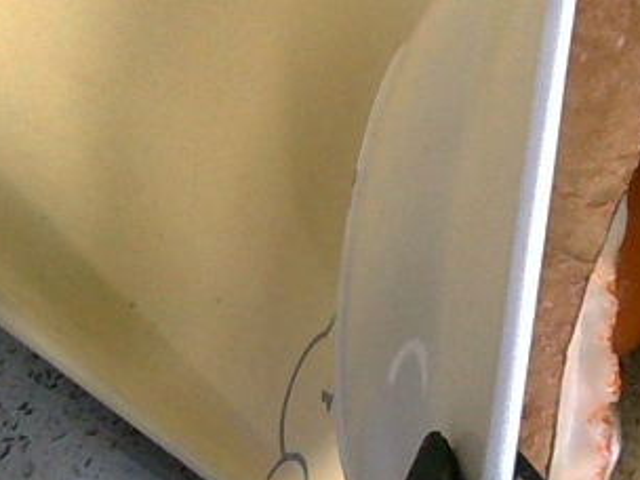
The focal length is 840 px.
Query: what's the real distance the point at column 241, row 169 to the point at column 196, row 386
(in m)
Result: Just about 0.045 metres.
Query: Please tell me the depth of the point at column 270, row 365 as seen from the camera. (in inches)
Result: 7.9 inches from the camera.
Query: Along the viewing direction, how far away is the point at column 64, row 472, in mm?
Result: Maybe 151 millimetres.
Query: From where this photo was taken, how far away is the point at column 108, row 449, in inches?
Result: Roughly 6.3 inches from the viewpoint.
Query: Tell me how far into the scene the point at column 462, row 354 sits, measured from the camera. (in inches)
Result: Roughly 3.4 inches from the viewpoint.
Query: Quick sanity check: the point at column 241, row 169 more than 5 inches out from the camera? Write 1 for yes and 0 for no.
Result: 1
